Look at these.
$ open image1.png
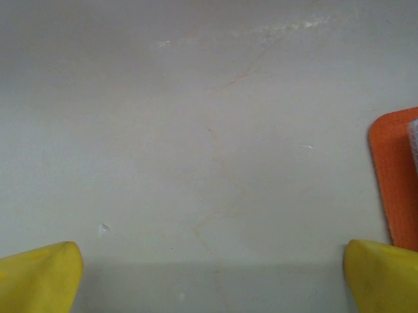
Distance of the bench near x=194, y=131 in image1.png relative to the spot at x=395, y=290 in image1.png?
79 millimeters
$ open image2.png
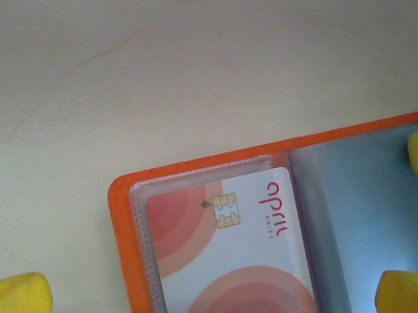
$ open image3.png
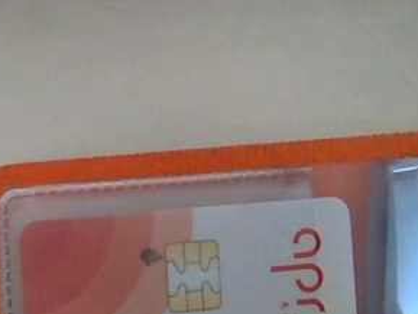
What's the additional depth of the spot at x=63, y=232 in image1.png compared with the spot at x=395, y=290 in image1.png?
43 millimeters
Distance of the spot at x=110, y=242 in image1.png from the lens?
109 millimeters
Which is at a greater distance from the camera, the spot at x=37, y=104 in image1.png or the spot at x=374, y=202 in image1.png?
the spot at x=37, y=104 in image1.png
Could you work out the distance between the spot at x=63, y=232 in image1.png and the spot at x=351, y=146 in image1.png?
121 millimeters
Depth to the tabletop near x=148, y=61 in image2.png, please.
135 millimeters
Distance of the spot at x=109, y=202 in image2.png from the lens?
126 millimeters
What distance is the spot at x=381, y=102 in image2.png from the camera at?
142 millimeters
